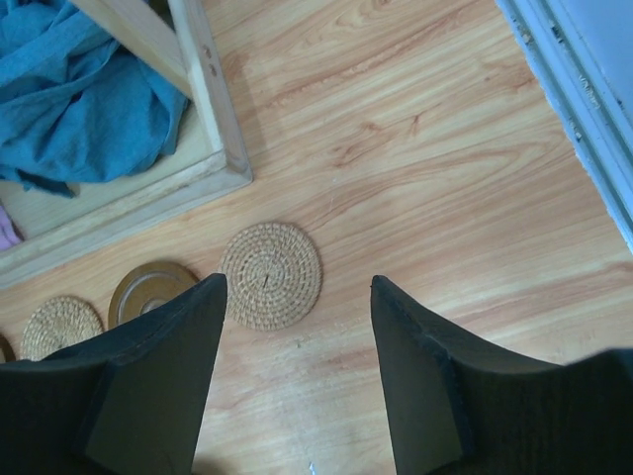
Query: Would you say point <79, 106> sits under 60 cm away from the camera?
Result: Yes
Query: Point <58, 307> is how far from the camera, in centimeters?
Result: 40.6
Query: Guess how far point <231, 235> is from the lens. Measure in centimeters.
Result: 36.7
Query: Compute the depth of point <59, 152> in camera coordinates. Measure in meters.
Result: 0.319
